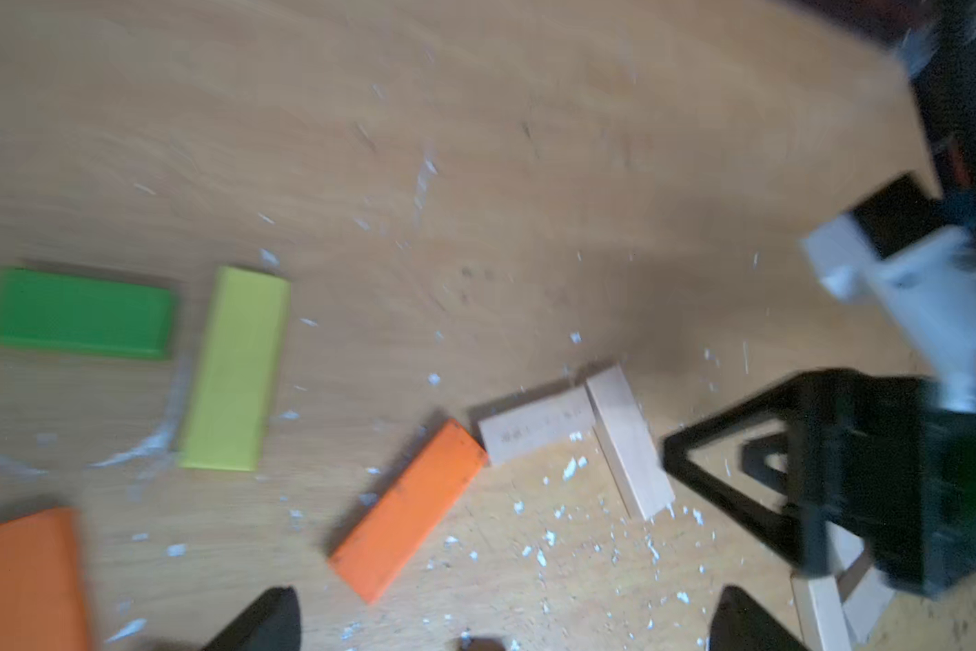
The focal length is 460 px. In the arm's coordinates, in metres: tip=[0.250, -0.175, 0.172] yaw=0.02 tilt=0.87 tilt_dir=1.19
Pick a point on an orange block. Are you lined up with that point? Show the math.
Orange block: pixel (408, 507)
Going straight down, the gripper lands at: (363, 551)
Offset right in the image ≈ 0.021 m
Offset up in the image ≈ 0.019 m
Image right, in the arm's axes = (cos(yaw), sin(yaw)) = (cos(0.02), sin(0.02)) = (1.000, 0.020)
Image up, in the arm's axes = (-sin(yaw), cos(yaw)) = (-0.020, 1.000)
Move = offset right × image right + offset up × image up = 0.021 × (1.000, 0.020) + 0.019 × (-0.020, 1.000) = (0.021, 0.019) m
Goal = tip + move = (0.250, -0.175) + (0.021, 0.019) = (0.271, -0.156) m
Distance to move = √(0.021² + 0.019²) = 0.028 m
Lined up (within 0.02 m)? 0.028 ≥ 0.02, so no
